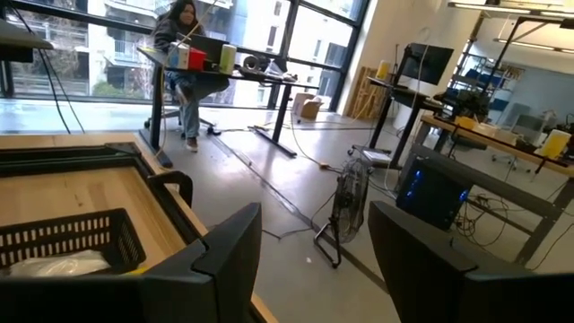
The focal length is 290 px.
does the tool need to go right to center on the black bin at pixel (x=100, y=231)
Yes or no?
No.

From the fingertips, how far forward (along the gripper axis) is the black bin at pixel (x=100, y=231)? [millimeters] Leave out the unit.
237

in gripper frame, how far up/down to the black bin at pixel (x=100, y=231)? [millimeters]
172 down

